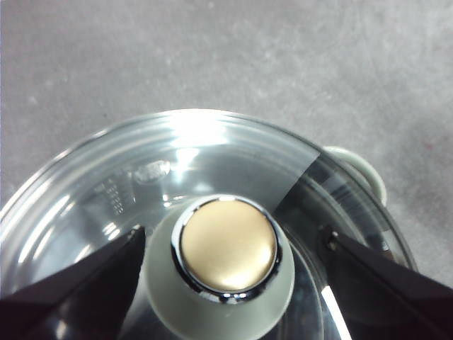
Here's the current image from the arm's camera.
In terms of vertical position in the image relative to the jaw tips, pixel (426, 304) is further down.
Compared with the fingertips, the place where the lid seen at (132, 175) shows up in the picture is higher.
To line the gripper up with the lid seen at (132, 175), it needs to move 6.9 cm left.
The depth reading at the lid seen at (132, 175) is 22.5 cm.
